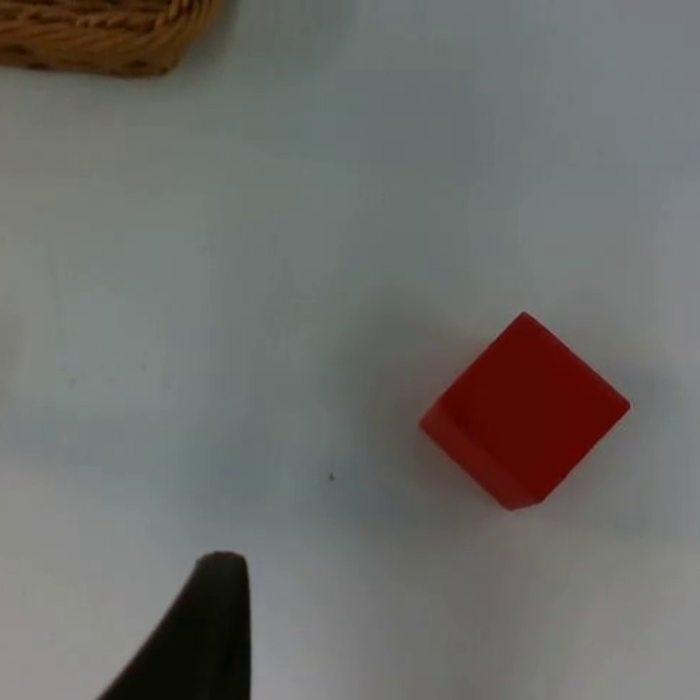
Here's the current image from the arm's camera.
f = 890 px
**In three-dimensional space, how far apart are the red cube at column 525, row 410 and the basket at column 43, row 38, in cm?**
23.3 cm.

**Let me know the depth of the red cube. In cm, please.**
31.0 cm.

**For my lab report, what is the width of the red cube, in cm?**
6.1 cm.

